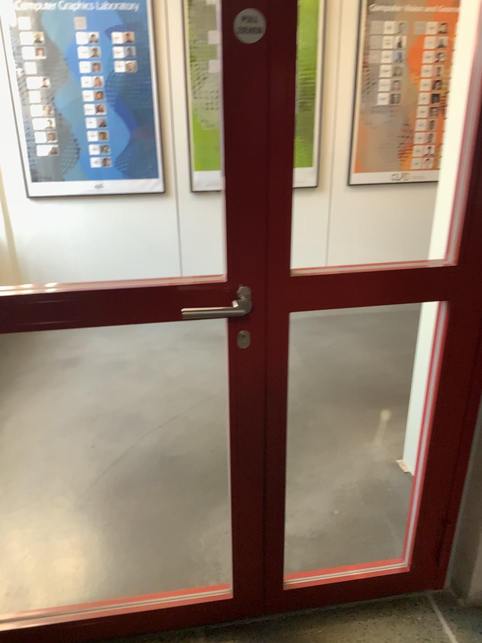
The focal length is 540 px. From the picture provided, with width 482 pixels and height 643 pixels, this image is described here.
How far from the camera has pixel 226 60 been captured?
41.5 inches

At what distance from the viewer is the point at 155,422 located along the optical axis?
105 inches

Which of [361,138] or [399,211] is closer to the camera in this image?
[361,138]

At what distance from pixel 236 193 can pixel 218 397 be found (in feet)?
6.10

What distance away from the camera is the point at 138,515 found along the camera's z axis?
2070mm

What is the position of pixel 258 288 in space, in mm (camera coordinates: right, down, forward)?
(38, -71, 1244)

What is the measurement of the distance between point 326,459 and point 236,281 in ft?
4.58

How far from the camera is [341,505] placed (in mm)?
2100

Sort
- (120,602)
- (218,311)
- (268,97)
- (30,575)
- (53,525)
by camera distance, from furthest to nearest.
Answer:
1. (53,525)
2. (30,575)
3. (120,602)
4. (218,311)
5. (268,97)

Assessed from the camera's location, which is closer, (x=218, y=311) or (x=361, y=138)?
(x=218, y=311)

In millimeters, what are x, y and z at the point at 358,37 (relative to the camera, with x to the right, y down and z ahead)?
(775, -1867, 3559)

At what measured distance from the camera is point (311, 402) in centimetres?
281

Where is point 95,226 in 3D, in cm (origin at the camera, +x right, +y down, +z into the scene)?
(-103, -66, 379)

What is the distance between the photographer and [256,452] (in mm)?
1427

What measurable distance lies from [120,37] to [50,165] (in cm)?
93

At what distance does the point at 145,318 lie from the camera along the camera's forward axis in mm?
1229

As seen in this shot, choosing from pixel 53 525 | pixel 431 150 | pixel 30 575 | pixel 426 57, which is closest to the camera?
pixel 30 575

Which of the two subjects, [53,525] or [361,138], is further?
[361,138]

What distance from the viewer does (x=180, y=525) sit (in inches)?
79.4

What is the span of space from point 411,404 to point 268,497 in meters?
0.72

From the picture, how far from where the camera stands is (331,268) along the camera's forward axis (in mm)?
1290

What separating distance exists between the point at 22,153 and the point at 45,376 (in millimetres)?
1495

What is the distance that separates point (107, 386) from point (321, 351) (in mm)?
1303
